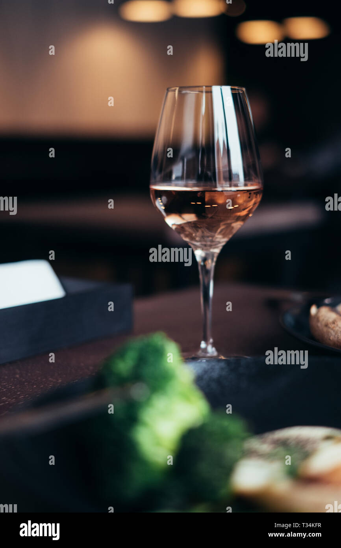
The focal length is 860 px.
Is the wine glass seen at (207, 178) small enough across to fit a 5 centimetres opening? No
What depth would a depth sensor at the camera report for the wine glass seen at (207, 178)? No need to be exact. Don't use digits. Sixty-seven centimetres
What is the longest measurement of the wine glass rim? No need to be exact. Don't use digits. Six centimetres
The wine glass stem — real length? No need to be exact. Don't use digits. Nine centimetres
